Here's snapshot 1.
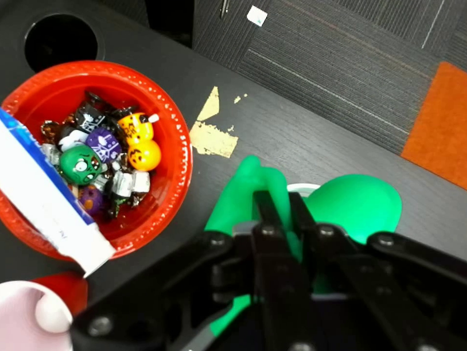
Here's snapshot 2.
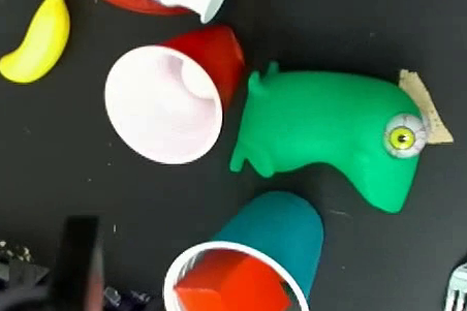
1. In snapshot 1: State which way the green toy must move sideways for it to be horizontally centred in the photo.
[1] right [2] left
1
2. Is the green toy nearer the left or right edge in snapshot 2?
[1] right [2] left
1
